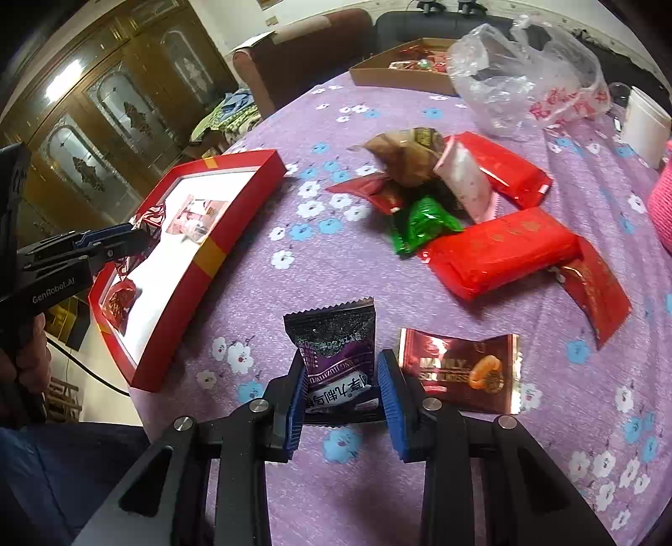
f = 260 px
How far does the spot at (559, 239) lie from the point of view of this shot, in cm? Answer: 11.7
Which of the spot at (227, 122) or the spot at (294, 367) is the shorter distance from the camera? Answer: spot at (294, 367)
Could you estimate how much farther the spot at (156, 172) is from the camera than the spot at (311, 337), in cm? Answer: 198.8
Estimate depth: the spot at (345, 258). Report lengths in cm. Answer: 19.0
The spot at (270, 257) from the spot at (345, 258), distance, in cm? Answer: 6.7
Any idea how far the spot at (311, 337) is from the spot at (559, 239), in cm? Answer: 15.8
